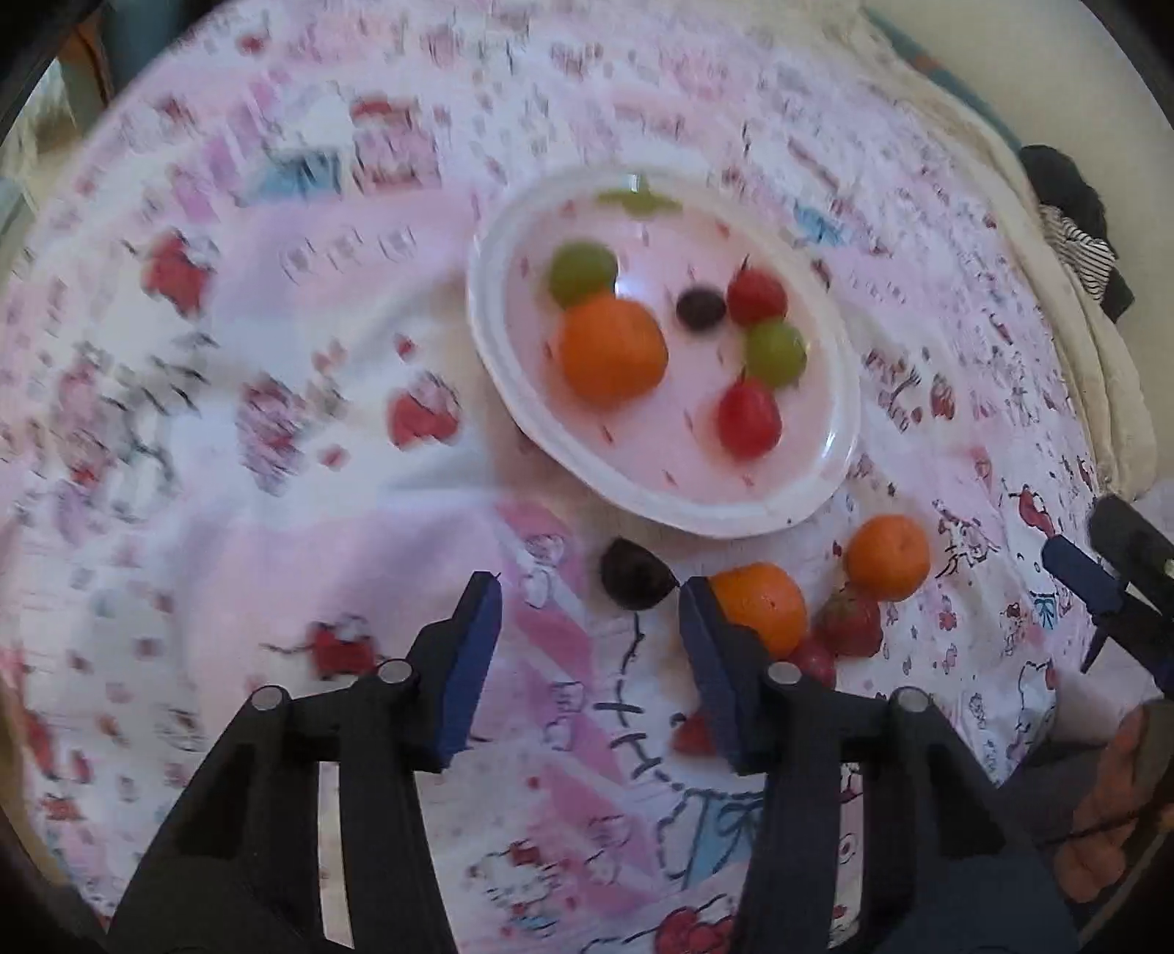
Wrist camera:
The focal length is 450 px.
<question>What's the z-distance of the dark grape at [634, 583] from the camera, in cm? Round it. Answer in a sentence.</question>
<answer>From where the picture was taken, the dark grape at [634, 583] is about 15 cm away.</answer>
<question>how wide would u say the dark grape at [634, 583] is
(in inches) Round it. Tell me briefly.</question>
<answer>Edge to edge, the dark grape at [634, 583] spans 1 in.</answer>
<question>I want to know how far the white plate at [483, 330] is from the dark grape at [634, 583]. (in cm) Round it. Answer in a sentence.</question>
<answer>A string stretched from the white plate at [483, 330] to the dark grape at [634, 583] would measure 10 cm.</answer>
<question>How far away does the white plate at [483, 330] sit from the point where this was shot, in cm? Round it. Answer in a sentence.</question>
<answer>From the viewpoint of this photo, the white plate at [483, 330] is 15 cm away.</answer>
